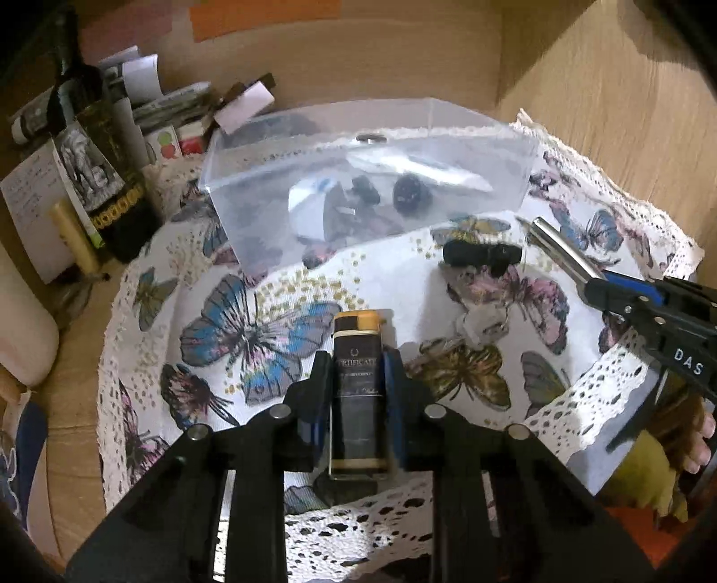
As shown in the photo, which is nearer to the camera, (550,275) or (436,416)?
(436,416)

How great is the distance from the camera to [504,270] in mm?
175

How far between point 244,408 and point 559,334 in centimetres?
18.5

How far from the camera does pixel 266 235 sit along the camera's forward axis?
15.6 centimetres

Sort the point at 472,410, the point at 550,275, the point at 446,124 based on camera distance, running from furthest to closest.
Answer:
the point at 446,124, the point at 550,275, the point at 472,410

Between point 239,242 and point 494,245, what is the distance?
169 mm

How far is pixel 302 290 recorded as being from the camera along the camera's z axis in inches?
6.52

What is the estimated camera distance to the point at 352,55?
11.72 inches

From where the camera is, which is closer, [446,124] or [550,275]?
[550,275]

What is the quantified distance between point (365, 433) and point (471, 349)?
0.242 ft

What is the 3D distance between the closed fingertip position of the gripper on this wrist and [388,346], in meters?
0.02

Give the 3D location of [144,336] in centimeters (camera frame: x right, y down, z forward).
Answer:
(-14.3, 3.1, 14.1)

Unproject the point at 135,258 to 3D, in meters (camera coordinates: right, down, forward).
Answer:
(-0.225, -0.032, 0.208)

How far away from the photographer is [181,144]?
22.5 centimetres

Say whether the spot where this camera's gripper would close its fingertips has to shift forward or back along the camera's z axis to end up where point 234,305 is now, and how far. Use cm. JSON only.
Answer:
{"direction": "forward", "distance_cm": 2.8}

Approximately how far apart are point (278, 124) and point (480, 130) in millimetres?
209

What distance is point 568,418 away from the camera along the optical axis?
10.1cm

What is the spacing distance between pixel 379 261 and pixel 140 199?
0.779 ft

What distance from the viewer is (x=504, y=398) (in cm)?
11.6

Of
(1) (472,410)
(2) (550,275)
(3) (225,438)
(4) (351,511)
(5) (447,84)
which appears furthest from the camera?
(5) (447,84)

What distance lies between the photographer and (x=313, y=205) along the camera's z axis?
154 millimetres

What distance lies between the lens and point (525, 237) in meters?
0.20

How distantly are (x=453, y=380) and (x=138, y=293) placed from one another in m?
0.23

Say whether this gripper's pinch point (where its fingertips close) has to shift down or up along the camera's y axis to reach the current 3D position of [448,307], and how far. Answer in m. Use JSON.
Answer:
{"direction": "up", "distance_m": 0.024}

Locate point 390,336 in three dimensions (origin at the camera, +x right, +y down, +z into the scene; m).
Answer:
(0.017, 0.025, 0.144)

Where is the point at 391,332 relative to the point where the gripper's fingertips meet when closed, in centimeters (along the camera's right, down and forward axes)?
(1.8, -1.2, 1.6)

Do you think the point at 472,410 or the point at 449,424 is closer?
the point at 449,424
